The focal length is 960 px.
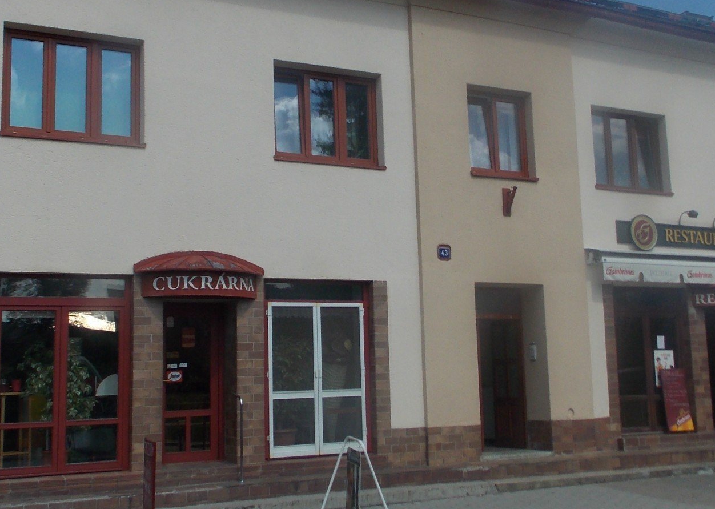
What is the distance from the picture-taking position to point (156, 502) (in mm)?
10831

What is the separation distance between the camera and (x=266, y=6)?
12.9 m

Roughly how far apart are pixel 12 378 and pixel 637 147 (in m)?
10.5

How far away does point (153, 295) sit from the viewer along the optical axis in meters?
11.6

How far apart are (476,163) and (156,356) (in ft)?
18.6

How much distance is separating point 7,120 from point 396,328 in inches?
220

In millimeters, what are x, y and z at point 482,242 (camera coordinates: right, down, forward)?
(1833, -179, 14002)

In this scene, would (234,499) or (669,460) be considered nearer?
(234,499)

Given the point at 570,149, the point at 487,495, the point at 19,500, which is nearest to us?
the point at 19,500

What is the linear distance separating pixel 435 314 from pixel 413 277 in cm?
61

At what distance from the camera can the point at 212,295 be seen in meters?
11.9

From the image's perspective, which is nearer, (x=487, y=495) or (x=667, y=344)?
(x=487, y=495)

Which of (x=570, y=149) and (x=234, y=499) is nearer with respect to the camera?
(x=234, y=499)

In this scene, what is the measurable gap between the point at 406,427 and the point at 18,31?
23.0 feet

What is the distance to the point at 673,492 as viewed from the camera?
41.7 ft

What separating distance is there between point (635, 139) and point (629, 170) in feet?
1.89

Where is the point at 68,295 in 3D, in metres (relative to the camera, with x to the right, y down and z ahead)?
(-3.36, 0.47, 11.48)

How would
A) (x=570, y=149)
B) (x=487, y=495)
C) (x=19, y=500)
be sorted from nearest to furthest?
(x=19, y=500), (x=487, y=495), (x=570, y=149)

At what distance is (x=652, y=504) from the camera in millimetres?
11755

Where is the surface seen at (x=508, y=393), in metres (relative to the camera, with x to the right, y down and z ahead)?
(2.40, 2.20, 15.22)

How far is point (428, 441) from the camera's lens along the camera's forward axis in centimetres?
1322

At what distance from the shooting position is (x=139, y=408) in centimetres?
1150

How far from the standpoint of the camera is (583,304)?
581 inches
